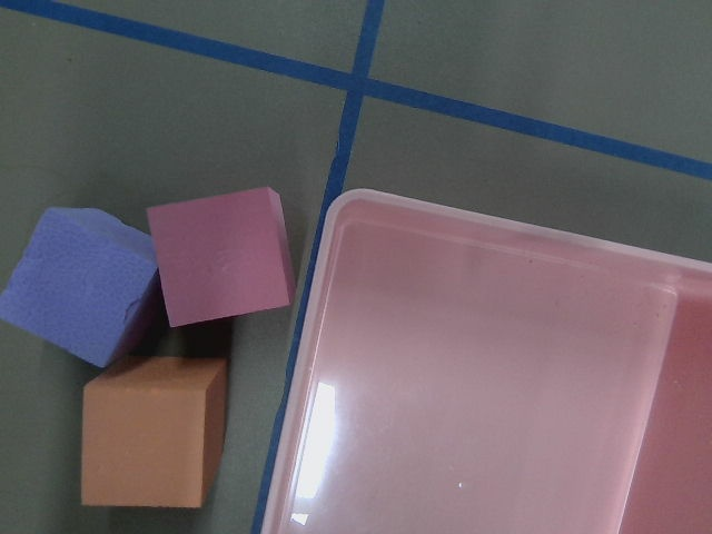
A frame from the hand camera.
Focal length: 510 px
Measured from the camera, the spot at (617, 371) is 0.326m away.
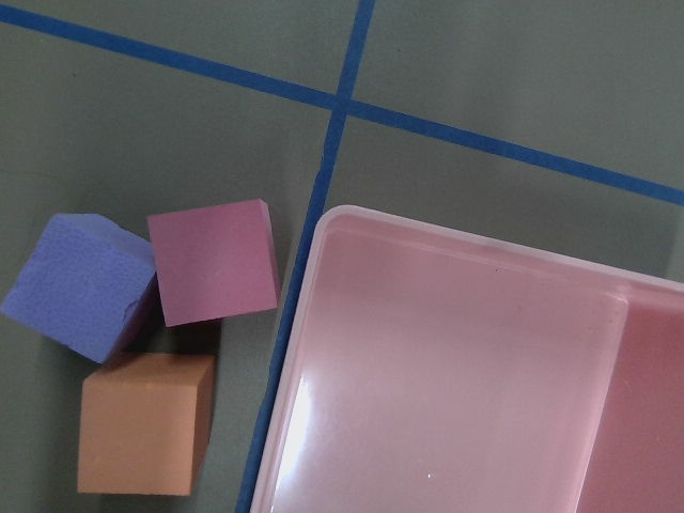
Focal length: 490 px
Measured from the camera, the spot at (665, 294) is 0.277m away.
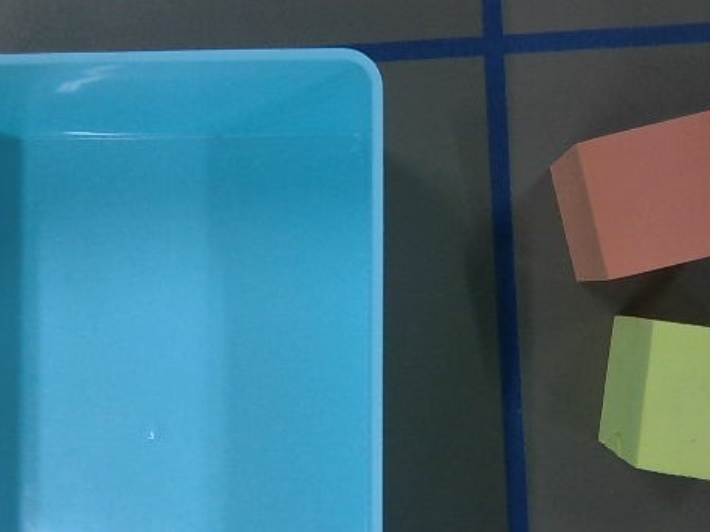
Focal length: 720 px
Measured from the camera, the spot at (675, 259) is 0.303m away.
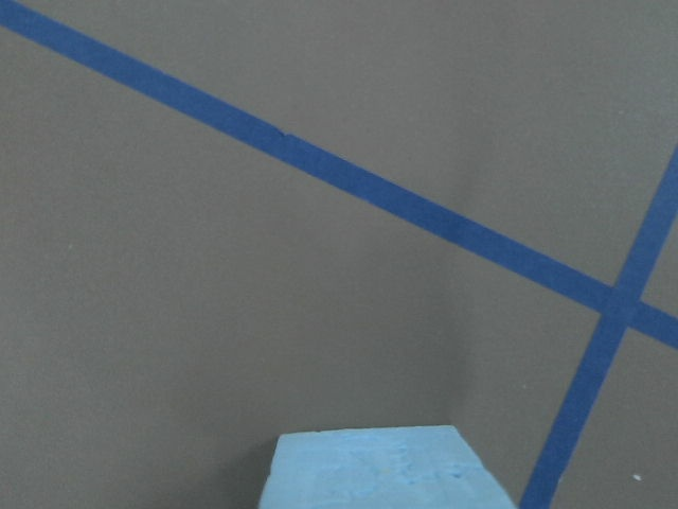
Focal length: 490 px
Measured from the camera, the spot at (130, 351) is 0.164m away.
